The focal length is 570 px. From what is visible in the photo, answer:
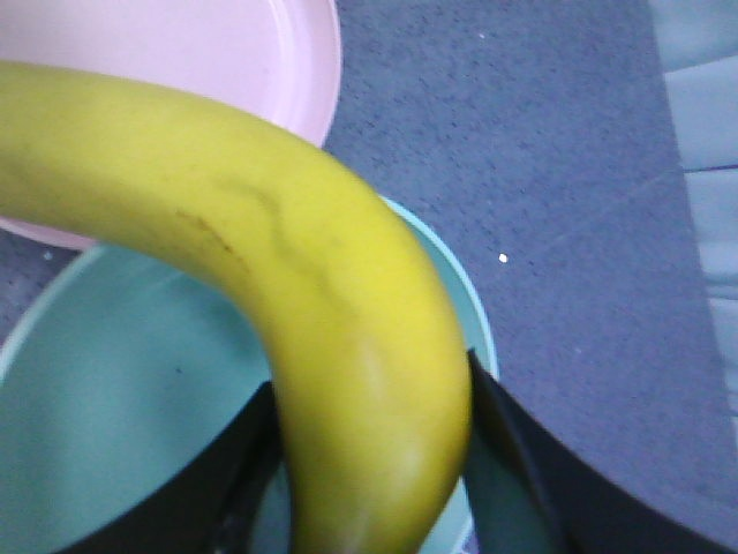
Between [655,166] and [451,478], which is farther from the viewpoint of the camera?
[655,166]

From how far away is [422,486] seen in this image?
0.086 m

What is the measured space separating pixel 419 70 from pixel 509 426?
11.88 inches

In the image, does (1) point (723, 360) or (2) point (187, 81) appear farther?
(1) point (723, 360)

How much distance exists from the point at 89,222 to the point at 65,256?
164mm

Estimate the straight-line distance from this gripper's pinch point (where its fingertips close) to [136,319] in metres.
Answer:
0.156

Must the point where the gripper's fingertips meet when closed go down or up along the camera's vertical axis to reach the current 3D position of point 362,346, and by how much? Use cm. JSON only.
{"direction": "up", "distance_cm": 1.9}

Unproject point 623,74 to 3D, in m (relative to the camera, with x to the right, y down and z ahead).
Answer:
(0.211, -0.155, 0.470)

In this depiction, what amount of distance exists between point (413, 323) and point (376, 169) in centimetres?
25.4

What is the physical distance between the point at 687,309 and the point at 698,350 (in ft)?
0.146

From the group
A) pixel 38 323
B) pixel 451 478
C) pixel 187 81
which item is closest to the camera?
pixel 451 478

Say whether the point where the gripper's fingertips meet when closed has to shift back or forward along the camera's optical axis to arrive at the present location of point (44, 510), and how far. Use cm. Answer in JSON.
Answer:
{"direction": "forward", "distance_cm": 8.5}

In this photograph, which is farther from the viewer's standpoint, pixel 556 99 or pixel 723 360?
pixel 723 360

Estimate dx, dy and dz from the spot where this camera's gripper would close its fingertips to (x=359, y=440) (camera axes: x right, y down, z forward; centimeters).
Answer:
(-0.4, -0.6, -3.2)

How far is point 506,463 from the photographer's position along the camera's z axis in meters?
0.082

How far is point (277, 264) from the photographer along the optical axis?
9.2 centimetres

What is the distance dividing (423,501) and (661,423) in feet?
1.662

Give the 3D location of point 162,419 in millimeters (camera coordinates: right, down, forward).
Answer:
(-93, 71, 261)

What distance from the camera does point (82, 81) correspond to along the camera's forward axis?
10.5 centimetres

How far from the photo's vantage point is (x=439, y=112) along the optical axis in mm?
364

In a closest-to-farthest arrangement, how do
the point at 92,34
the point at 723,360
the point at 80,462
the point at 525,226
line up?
the point at 80,462 < the point at 92,34 < the point at 525,226 < the point at 723,360

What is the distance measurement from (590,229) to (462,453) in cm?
39.5

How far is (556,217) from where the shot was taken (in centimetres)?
42.9

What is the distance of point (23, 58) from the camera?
0.767 feet

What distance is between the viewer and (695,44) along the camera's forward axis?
0.470 meters

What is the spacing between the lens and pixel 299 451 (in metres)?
0.091

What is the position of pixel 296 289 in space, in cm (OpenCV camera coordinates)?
(-1.1, 0.4, 9.1)
